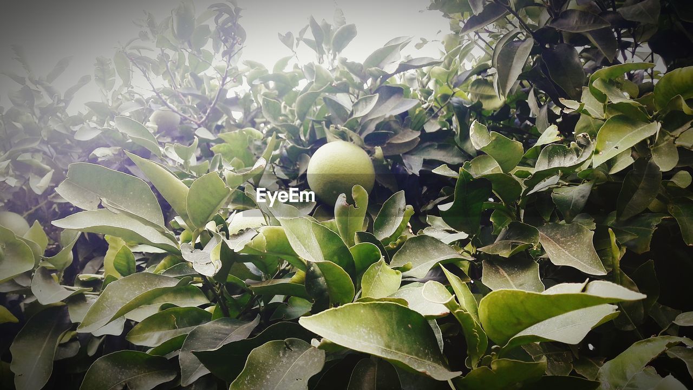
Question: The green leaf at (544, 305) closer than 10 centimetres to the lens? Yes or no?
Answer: No.

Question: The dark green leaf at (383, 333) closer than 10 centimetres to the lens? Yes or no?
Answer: No.

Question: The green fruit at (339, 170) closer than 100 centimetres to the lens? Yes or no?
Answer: Yes.

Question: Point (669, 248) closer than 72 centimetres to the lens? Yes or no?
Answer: Yes.

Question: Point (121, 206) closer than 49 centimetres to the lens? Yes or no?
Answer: Yes.

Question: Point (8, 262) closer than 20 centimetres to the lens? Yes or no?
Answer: No.

